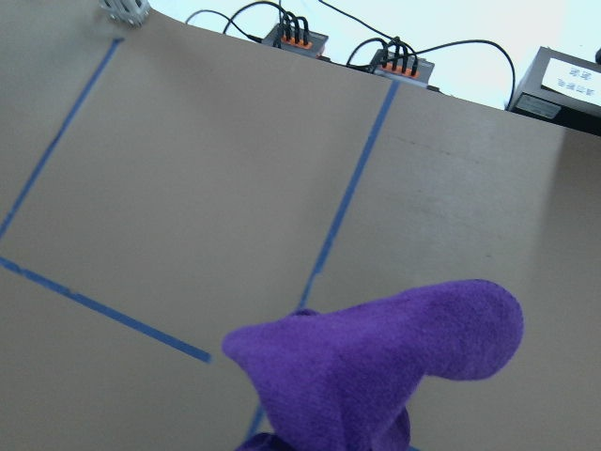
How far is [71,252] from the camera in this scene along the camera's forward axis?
1.749 ft

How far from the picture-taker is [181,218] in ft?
1.746

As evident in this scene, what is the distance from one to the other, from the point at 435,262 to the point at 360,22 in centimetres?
42.8

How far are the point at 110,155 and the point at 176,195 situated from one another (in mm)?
114

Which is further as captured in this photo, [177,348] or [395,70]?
[395,70]

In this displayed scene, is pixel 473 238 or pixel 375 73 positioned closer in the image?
pixel 473 238

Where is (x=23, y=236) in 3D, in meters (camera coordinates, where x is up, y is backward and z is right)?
(-0.016, -0.548, -0.352)

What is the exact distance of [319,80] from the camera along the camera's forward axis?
0.574 m

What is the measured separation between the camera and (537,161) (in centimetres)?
50.5

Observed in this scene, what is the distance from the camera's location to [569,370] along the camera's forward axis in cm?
43.0

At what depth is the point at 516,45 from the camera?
0.663 meters

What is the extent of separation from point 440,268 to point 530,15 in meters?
0.475

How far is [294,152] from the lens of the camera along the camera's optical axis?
0.544m

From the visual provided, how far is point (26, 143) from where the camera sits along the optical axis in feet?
1.952

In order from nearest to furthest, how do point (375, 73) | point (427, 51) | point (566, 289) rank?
point (566, 289)
point (375, 73)
point (427, 51)

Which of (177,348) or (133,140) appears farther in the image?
(133,140)

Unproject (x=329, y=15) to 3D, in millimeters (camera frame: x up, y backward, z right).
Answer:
(339, -707, 45)

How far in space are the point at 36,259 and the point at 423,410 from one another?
19.01 inches

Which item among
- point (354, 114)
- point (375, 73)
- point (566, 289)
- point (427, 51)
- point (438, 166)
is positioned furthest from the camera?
point (427, 51)

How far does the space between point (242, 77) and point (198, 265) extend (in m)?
0.263

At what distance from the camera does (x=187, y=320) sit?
490 mm

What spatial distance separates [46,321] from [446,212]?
1.582ft

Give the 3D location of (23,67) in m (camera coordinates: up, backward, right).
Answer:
(0.232, -0.640, -0.411)
